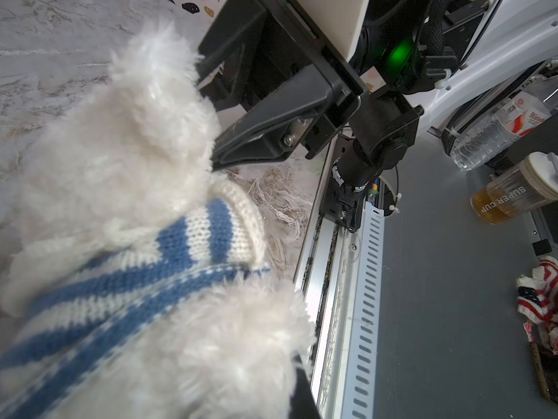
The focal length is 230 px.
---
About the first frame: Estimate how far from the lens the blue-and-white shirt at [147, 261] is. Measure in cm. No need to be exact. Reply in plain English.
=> Seen from the camera, the blue-and-white shirt at [147, 261] lies at a depth of 7 cm.
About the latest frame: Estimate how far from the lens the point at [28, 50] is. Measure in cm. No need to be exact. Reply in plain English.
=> The distance between the lens and the point at [28, 50] is 36 cm.
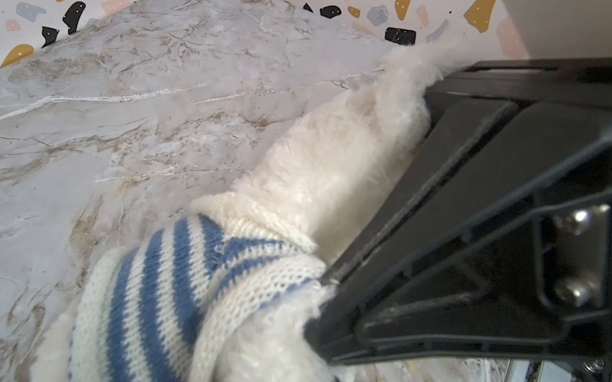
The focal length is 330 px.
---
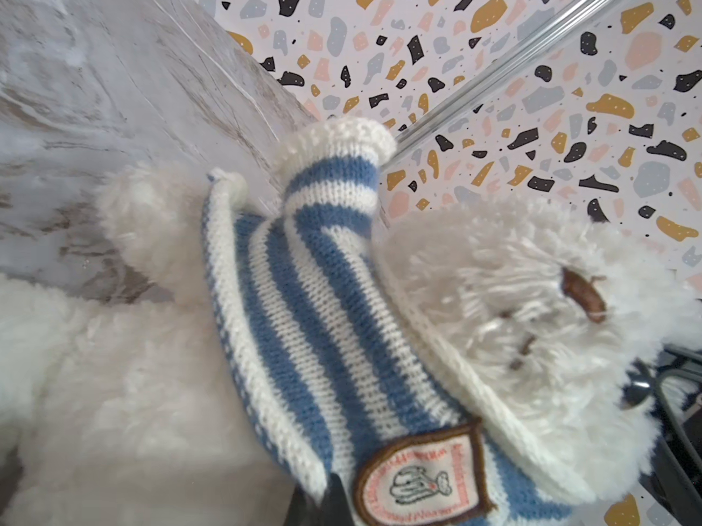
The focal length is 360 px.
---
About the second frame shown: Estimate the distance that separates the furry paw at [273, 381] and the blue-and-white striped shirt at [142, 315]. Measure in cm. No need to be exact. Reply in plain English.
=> A straight line from the furry paw at [273, 381] to the blue-and-white striped shirt at [142, 315] would be 5 cm long.
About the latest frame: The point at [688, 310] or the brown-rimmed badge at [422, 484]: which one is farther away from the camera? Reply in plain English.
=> Between the point at [688, 310] and the brown-rimmed badge at [422, 484], the object deeper in the scene is the point at [688, 310].
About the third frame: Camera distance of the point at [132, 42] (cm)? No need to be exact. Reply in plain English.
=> The point at [132, 42] appears at a camera distance of 31 cm.
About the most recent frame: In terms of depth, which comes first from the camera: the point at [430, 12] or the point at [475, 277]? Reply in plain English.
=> Out of the point at [430, 12] and the point at [475, 277], closest to the camera is the point at [475, 277].
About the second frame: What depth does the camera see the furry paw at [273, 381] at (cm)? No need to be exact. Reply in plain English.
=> The camera is separated from the furry paw at [273, 381] by 8 cm.
